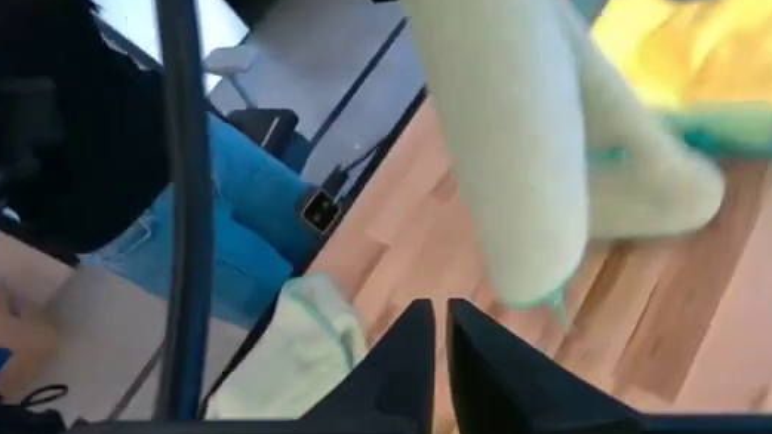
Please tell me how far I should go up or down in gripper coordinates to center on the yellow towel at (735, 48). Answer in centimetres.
up: 6.4 centimetres
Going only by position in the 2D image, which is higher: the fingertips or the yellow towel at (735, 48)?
the yellow towel at (735, 48)
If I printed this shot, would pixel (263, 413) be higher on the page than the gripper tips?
no
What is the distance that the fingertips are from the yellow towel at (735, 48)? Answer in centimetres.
approx 42.3 centimetres
